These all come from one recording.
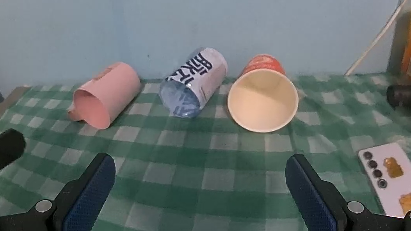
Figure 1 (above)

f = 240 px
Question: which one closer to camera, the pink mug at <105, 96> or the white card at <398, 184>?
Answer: The white card.

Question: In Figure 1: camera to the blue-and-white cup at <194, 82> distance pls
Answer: 0.314 metres.

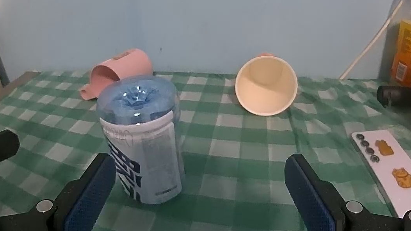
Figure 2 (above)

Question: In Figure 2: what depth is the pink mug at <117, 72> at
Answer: 0.344 metres.

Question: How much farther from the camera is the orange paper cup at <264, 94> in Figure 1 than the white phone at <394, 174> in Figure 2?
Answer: 0.135 metres.

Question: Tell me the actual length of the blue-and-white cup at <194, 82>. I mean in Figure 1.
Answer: 0.118 metres.

